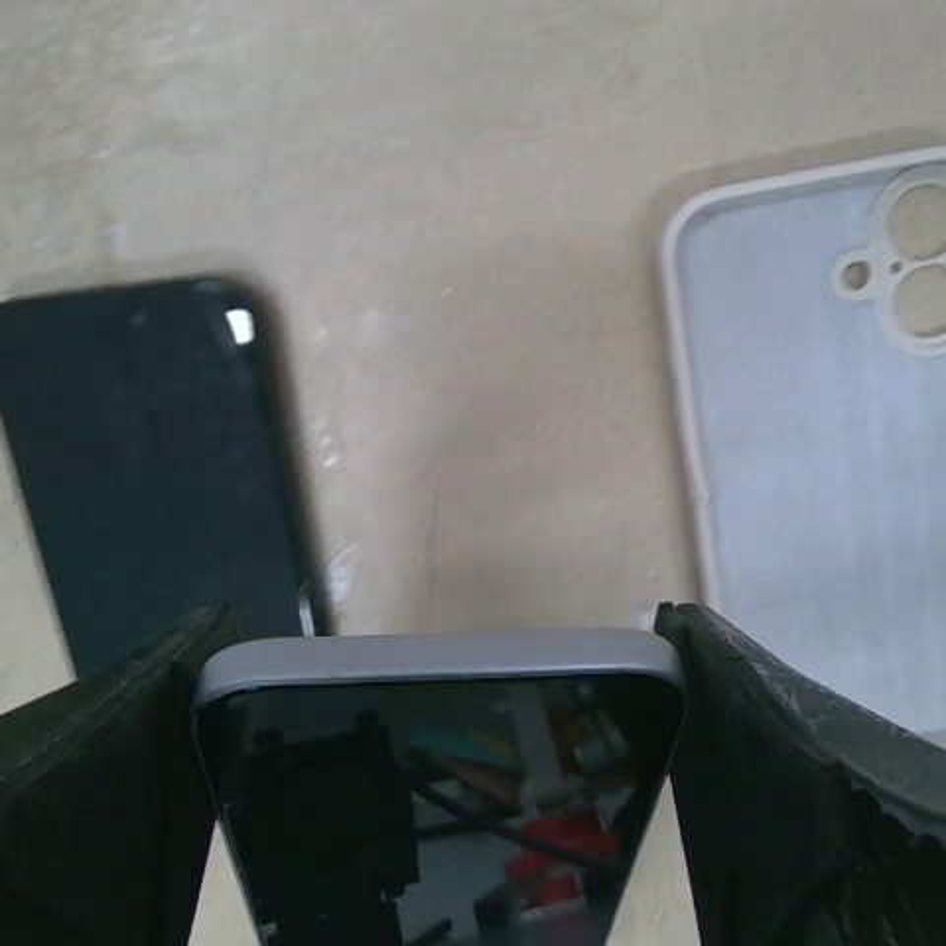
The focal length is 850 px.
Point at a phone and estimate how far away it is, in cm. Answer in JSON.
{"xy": [438, 763], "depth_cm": 11.5}
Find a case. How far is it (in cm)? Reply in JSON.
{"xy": [852, 405], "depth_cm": 19.8}
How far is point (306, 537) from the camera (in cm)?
21.9
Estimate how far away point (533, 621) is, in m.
0.223
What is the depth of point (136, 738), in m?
0.099
